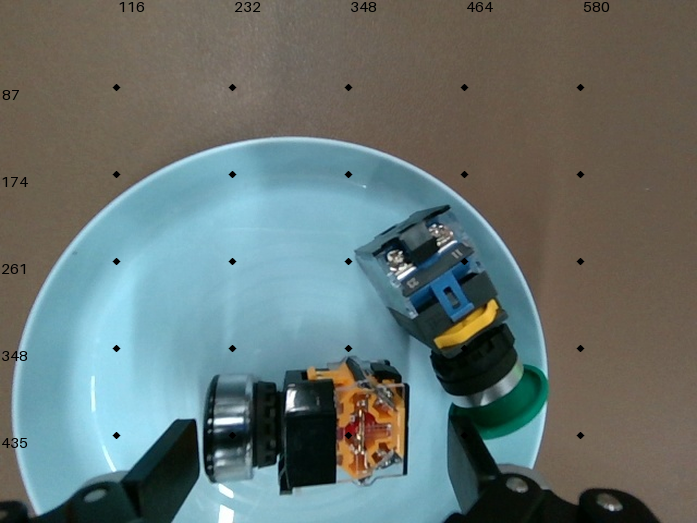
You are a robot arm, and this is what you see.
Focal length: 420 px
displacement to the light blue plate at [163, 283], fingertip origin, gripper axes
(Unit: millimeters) Roughly 59mm to the left, 56mm up and 4mm back.
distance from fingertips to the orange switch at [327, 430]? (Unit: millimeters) I'd put it at 28mm.
